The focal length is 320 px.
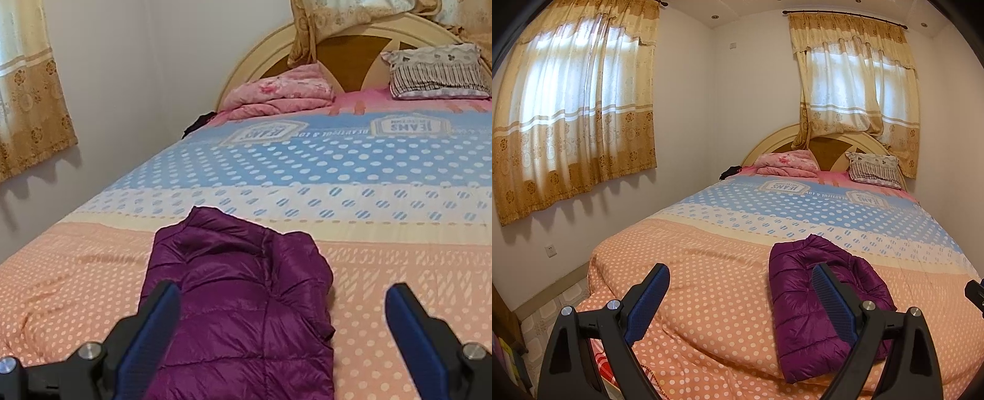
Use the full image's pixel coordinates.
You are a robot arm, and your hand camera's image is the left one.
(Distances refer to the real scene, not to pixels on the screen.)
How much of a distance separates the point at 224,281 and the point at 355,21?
180.9cm

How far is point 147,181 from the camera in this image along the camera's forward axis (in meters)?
1.065

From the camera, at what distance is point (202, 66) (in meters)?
2.252

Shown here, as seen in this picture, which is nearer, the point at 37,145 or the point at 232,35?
the point at 37,145

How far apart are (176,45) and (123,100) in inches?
23.45

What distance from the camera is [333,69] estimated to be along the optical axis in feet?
6.036

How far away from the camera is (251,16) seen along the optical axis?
6.309ft

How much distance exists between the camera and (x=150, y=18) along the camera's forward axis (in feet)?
7.278

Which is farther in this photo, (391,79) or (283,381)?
(391,79)

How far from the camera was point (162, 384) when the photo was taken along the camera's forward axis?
264mm

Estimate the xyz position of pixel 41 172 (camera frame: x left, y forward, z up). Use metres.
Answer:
(1.203, 1.609, 0.158)

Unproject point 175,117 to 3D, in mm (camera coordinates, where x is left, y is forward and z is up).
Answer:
(586, 2554, 671)

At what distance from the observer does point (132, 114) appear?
2.214 meters

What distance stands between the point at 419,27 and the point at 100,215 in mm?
1867

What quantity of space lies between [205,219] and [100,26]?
207.1 cm

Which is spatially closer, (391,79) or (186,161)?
(186,161)

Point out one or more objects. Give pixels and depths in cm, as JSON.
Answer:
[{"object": "quilted bedspread", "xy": [473, 316], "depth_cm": 31.2}, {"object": "shiny purple quilted puffer jacket", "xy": [237, 327], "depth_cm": 30.4}]

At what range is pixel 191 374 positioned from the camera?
26.4cm
